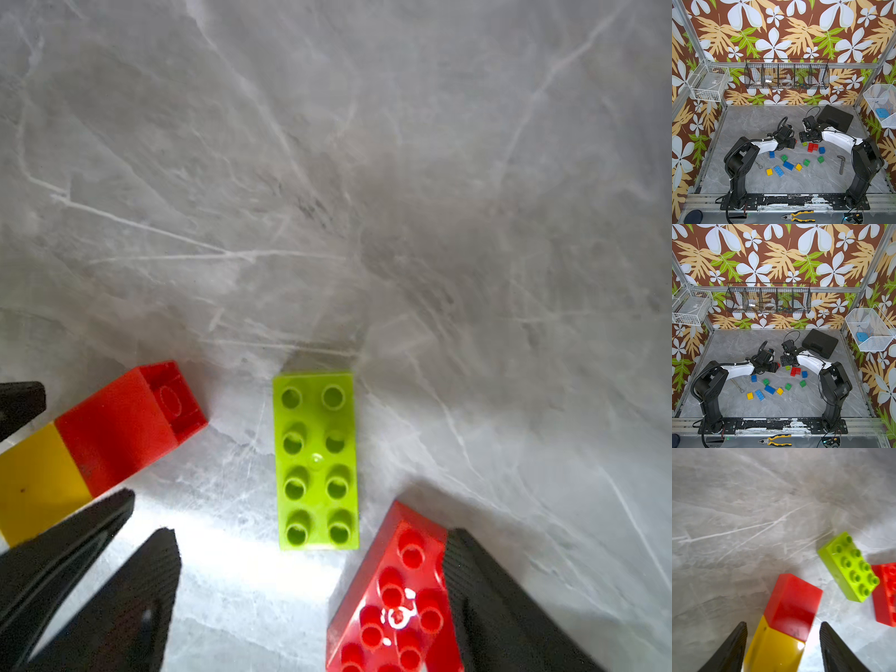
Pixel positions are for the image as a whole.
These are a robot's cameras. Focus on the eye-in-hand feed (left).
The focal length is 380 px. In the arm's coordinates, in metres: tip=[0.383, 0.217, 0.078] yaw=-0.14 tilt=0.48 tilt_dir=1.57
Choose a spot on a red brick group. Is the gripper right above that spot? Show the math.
Red brick group: at (391, 600)
Spot straight below the gripper: (321, 477)
Gap right in the picture: about 0.027 m
Gap up in the picture: about -0.043 m
Picture right, in the arm's axes = (cos(yaw), sin(yaw)) = (cos(-0.14), sin(-0.14)) = (0.990, -0.140)
Picture up, in the arm's axes = (-sin(yaw), cos(yaw)) = (0.140, 0.990)
Move = gap right * picture right + gap up * picture up = 0.027 * (0.990, -0.140) + (-0.043) * (0.140, 0.990) = (0.021, -0.046) m
Goal = tip + move = (0.383, 0.217) + (0.021, -0.046) = (0.404, 0.171) m
Distance to move = sqrt(0.021^2 + (-0.046)^2) = 0.051 m
Lined up (within 0.02 m)? 0.051 >= 0.02, so no
